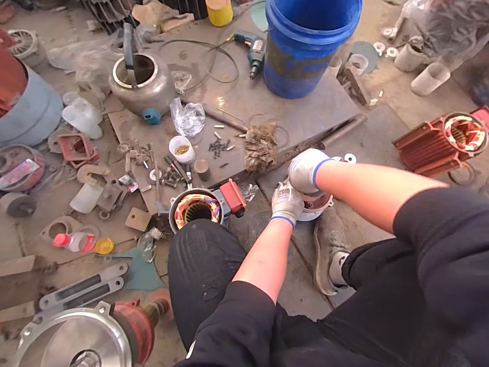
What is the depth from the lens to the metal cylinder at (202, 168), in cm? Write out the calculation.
Edges: (203, 159), (203, 181)
Actual size across the view ≈ 8.0 cm
Size in pixels = 181 − 159 = 22 px
Focal length ≈ 210 px
Depth = focal length × actual size ÷ size in pixels = 210 × 8.0 ÷ 22 = 76.4 cm
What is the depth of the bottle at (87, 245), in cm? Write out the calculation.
Edges: (53, 239), (114, 245)
Actual size across the view ≈ 20.9 cm
Size in pixels = √((114 − 53)² + (245 − 239)²) = 61 px
Depth = focal length × actual size ÷ size in pixels = 210 × 20.9 ÷ 61 = 72.0 cm
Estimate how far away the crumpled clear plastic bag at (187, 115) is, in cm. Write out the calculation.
Edges: (187, 103), (187, 138)
Actual size across the view ≈ 13.9 cm
Size in pixels = 138 − 103 = 35 px
Depth = focal length × actual size ÷ size in pixels = 210 × 13.9 ÷ 35 = 83.4 cm
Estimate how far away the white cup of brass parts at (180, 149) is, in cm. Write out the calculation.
Edges: (172, 138), (192, 161)
Actual size across the view ≈ 11.6 cm
Size in pixels = √((192 − 172)² + (161 − 138)²) = 30 px
Depth = focal length × actual size ÷ size in pixels = 210 × 11.6 ÷ 30 = 81.2 cm
